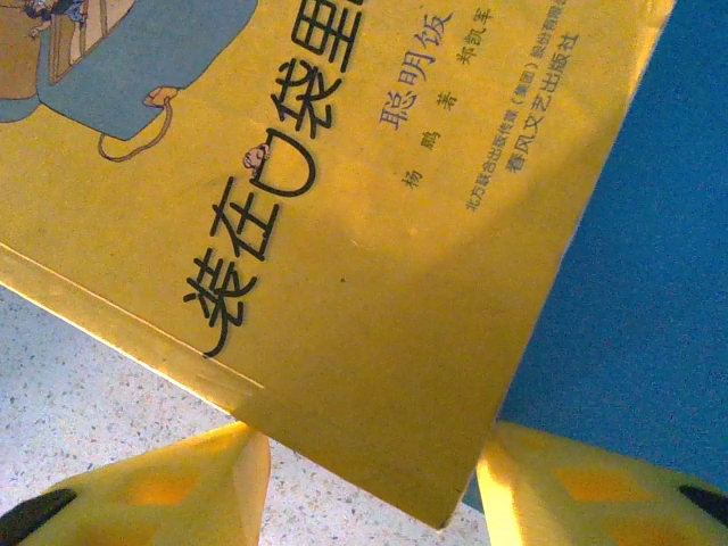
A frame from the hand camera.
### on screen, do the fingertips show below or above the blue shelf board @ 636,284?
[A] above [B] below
[B] below

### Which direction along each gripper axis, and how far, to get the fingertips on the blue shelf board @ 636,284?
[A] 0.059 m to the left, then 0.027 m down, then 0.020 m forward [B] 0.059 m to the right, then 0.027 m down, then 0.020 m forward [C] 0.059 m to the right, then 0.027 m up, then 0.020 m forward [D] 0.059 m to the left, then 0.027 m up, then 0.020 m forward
[C] 0.059 m to the right, then 0.027 m up, then 0.020 m forward

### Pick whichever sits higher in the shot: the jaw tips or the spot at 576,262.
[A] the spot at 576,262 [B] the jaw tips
[A] the spot at 576,262

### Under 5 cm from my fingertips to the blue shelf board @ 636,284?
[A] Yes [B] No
[B] No

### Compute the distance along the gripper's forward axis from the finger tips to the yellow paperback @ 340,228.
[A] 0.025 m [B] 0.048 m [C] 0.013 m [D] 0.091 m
[C] 0.013 m

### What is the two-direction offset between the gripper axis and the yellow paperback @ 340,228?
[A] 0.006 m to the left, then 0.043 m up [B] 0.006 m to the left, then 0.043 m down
[A] 0.006 m to the left, then 0.043 m up

